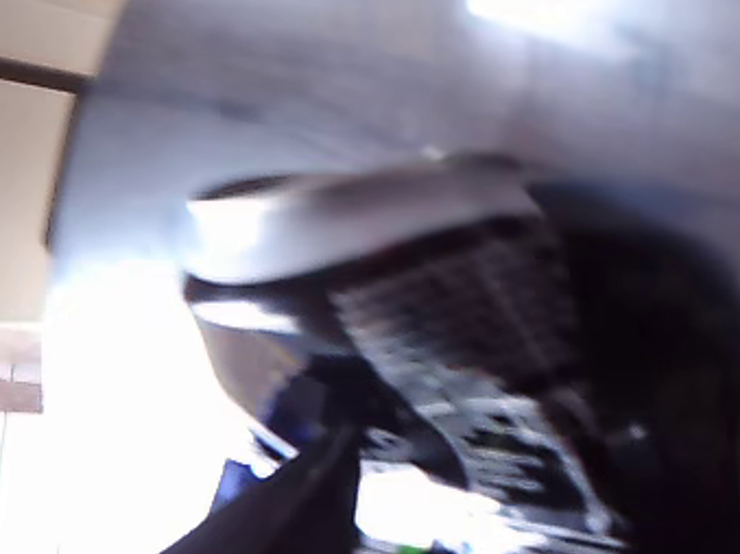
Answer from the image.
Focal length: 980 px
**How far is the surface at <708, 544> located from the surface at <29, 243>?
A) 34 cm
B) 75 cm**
A

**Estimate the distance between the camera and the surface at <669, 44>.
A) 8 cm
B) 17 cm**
B

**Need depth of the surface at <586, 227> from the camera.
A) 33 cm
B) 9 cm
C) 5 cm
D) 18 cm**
D

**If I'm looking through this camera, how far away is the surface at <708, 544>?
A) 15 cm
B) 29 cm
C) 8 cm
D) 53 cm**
A

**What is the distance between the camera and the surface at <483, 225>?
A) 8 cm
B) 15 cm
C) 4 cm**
B

